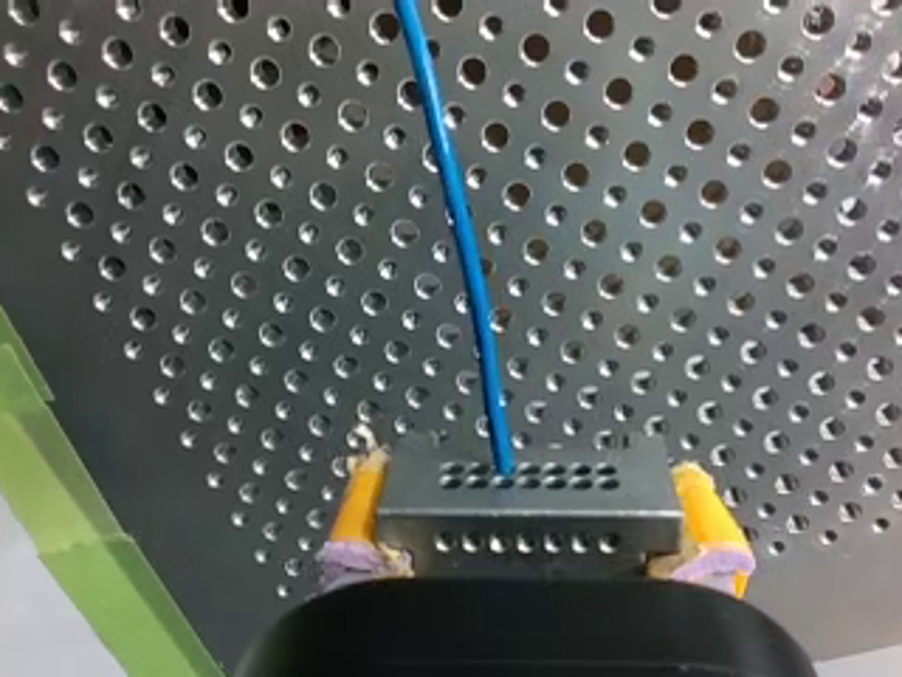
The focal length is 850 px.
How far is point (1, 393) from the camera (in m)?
0.32
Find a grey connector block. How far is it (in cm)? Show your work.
Location: (525, 489)
Edges: (379, 504), (680, 509)
Span in pixels = sqrt((680 - 379)**2 + (509 - 504)**2) = 301 px
True span ~ 4.3 cm
Depth = focal length * true span / span in pixels = 850 * 4.3 / 301 = 12.1 cm
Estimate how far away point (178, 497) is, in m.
0.34
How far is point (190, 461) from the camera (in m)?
0.33
